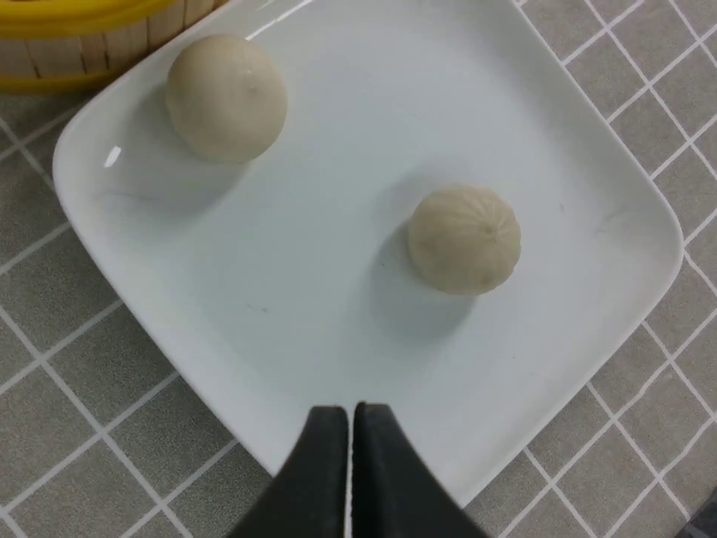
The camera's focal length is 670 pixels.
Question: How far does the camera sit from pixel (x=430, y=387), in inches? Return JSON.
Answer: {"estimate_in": 12.2}

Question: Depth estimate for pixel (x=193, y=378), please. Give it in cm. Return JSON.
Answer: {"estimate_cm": 26.2}

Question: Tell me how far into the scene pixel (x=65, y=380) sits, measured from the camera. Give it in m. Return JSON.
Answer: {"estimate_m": 0.268}

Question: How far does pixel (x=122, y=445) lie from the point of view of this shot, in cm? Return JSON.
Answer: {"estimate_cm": 27.0}

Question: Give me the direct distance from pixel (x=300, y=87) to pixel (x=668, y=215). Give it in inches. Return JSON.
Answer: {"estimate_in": 7.8}

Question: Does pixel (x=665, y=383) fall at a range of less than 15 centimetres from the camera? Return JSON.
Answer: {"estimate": false}

